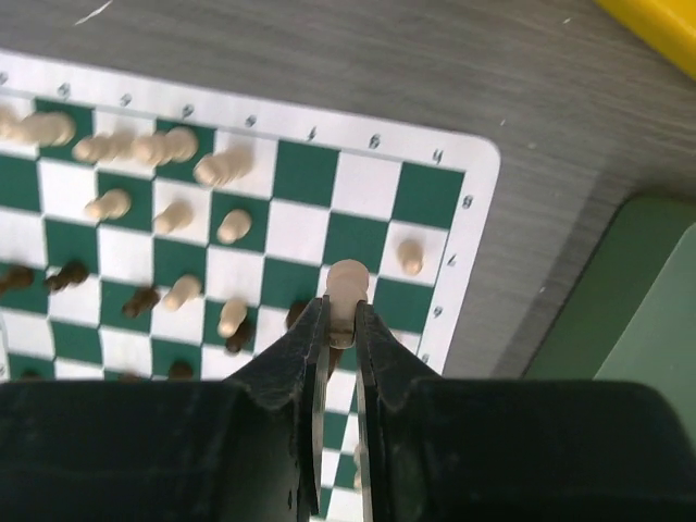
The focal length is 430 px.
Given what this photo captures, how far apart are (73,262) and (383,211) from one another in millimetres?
209

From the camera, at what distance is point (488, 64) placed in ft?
0.752

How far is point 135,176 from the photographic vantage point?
0.857 ft

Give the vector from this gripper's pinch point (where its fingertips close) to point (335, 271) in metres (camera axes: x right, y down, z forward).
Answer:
(-0.002, -0.014, 0.010)

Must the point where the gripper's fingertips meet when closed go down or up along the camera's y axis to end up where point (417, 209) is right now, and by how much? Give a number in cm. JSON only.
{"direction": "up", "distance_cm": 4.9}

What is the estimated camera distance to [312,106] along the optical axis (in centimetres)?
24.2

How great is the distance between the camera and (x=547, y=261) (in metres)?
0.264

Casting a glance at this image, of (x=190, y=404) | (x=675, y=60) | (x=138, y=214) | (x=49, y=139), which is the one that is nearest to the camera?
(x=190, y=404)

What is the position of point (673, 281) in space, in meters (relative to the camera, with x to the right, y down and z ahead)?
(0.202, 0.013, 0.263)

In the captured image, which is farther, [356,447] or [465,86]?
[356,447]

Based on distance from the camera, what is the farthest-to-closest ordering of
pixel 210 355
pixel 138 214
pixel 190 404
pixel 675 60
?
pixel 210 355
pixel 138 214
pixel 675 60
pixel 190 404

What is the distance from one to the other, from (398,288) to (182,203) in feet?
0.480

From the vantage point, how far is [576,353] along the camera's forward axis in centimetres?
24.2

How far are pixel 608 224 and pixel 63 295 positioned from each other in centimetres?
35.9

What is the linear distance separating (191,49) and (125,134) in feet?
0.211

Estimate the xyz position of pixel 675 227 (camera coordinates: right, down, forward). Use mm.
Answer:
(156, -16, 201)

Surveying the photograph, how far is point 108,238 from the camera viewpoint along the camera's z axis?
27.6 cm

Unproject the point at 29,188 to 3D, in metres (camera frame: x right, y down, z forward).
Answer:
(-0.204, -0.046, 0.269)

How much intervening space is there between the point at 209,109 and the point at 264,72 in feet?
0.127

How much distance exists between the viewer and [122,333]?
299 mm

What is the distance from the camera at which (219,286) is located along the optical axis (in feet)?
0.925

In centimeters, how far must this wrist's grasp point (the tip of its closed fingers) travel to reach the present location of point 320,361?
4.3

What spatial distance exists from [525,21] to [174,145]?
19.8 cm

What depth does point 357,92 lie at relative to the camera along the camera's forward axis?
23.8cm

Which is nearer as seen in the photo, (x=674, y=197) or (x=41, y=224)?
(x=674, y=197)

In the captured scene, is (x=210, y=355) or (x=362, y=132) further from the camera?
(x=210, y=355)

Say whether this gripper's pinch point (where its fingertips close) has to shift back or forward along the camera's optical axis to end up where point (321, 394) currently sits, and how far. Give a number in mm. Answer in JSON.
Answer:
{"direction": "back", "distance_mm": 40}
